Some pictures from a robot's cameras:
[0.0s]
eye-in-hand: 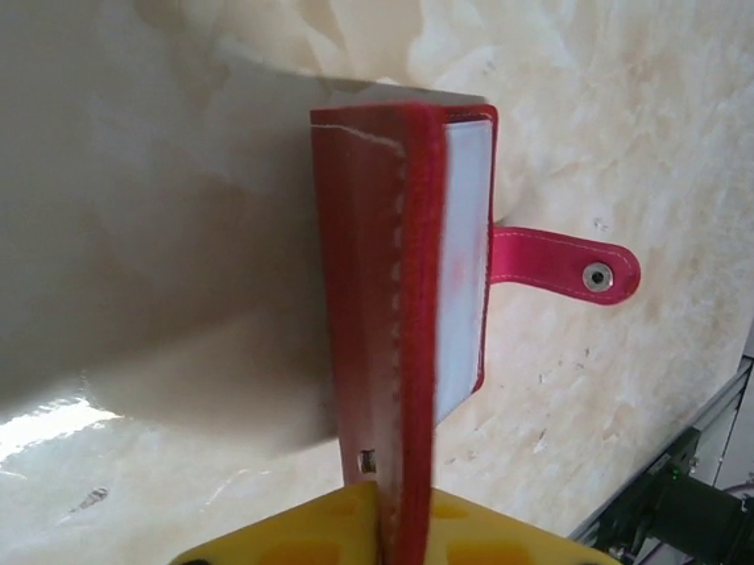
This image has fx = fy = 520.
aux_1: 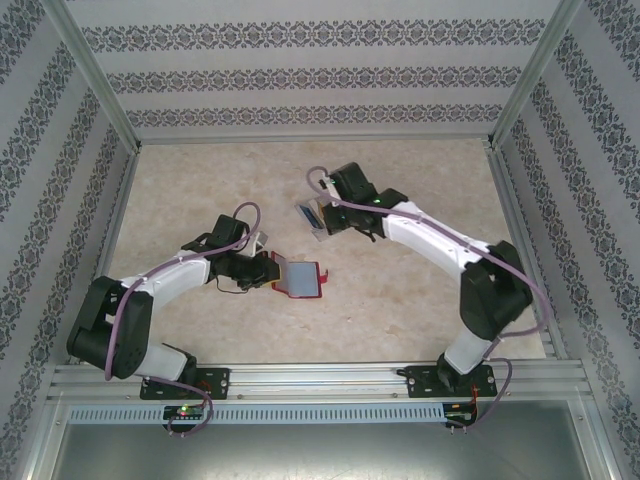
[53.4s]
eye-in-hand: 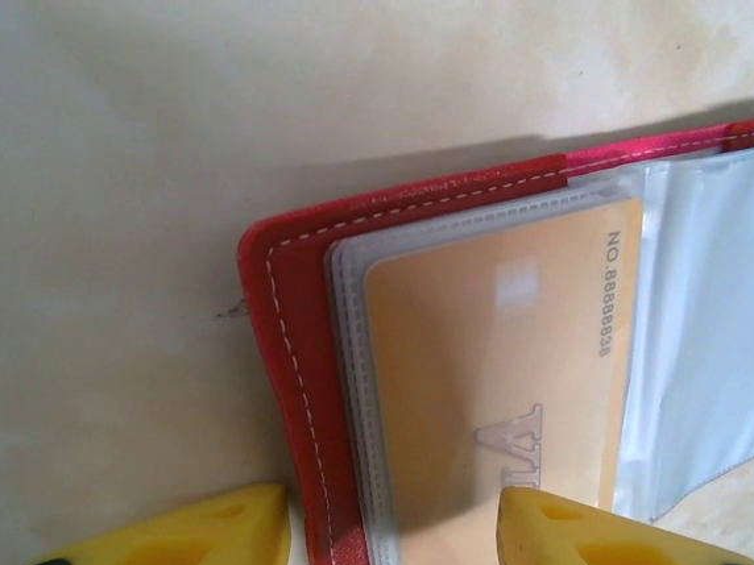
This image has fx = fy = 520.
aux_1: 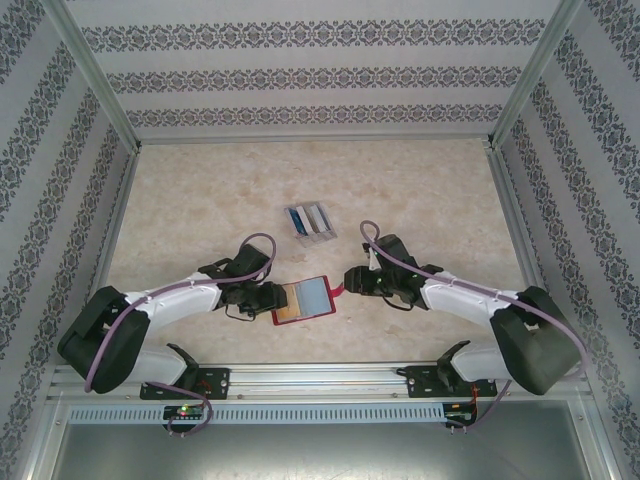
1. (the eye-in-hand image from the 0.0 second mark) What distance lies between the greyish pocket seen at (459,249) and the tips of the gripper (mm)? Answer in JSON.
{"value_mm": 81}
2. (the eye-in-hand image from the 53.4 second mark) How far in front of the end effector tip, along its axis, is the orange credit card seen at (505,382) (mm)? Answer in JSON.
{"value_mm": 8}
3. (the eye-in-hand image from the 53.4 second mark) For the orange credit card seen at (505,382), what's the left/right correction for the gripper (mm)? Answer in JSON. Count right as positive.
{"right_mm": 19}
